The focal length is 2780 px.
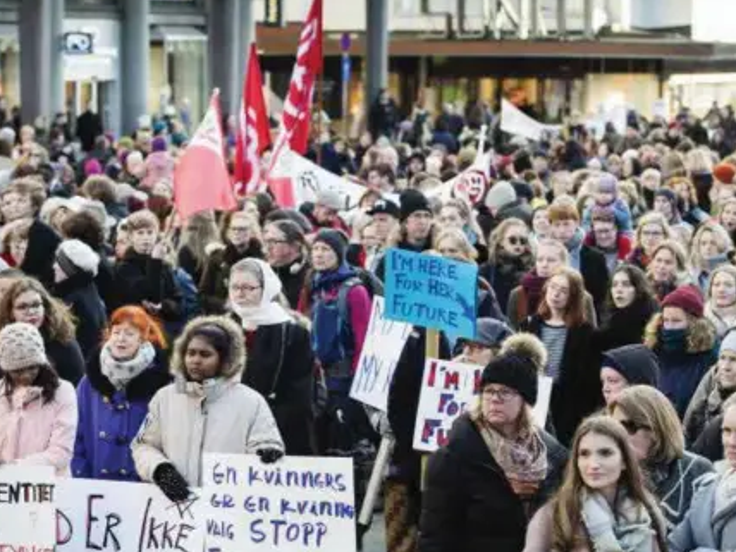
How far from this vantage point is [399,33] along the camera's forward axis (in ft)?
193

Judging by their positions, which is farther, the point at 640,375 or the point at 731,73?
the point at 731,73

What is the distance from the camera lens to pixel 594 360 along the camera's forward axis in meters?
13.2

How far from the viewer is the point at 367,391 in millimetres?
12587

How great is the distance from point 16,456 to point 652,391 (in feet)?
9.42

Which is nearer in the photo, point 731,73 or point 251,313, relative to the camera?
point 251,313

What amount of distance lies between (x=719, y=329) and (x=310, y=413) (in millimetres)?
2141

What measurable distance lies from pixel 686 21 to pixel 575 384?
4559cm

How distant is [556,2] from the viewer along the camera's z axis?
194 feet

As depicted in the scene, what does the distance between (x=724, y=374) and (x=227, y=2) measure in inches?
1522

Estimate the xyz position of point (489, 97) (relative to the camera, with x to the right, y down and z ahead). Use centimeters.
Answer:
(258, -381, 5928)

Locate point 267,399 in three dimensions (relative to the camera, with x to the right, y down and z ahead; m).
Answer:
(-0.45, 0.55, 12.33)

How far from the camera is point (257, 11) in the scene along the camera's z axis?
5833 cm

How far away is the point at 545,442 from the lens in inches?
365

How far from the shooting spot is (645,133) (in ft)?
125

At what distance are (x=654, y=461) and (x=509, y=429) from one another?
495 millimetres

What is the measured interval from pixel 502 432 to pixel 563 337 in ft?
13.6

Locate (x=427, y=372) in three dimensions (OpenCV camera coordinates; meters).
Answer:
(0.25, 0.40, 11.51)

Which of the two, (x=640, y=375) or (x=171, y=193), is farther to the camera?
(x=171, y=193)

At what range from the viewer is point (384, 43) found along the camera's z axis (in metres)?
49.2

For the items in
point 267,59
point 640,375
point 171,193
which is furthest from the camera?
point 267,59

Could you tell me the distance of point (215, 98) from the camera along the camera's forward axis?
22245mm

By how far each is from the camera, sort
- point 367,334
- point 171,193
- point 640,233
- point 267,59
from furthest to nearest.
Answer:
1. point 267,59
2. point 171,193
3. point 640,233
4. point 367,334
